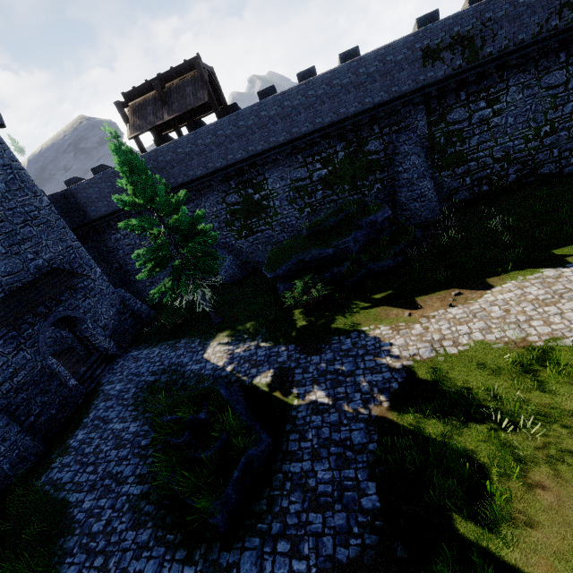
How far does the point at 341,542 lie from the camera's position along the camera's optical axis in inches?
246

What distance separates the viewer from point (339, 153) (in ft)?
61.3

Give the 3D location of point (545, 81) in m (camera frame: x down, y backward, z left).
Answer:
(-11.53, -16.08, -14.55)

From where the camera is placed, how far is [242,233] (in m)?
22.0

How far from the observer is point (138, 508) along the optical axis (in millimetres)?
8820

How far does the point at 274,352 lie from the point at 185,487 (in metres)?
6.03

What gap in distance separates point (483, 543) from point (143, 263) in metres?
14.5

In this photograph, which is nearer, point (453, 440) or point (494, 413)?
point (453, 440)

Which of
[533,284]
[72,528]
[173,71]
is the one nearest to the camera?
[72,528]

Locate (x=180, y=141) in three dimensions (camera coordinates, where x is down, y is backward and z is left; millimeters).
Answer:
(-9392, -18609, 6891)

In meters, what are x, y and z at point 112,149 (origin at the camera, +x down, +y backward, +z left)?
(-6.03, -12.57, 7.64)

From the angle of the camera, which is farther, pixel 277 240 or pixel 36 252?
pixel 277 240

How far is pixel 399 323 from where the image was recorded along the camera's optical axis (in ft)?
38.7

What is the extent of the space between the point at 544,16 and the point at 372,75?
27.9ft

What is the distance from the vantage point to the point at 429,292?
13016mm

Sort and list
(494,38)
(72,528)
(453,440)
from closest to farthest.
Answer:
(453,440) → (72,528) → (494,38)

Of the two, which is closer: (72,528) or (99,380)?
(72,528)

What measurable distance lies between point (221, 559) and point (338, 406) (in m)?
4.86

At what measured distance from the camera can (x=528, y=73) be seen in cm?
1598

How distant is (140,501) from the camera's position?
9008 mm

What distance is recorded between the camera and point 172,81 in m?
18.8

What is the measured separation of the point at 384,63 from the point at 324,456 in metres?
19.3

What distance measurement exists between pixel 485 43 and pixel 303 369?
19227 mm
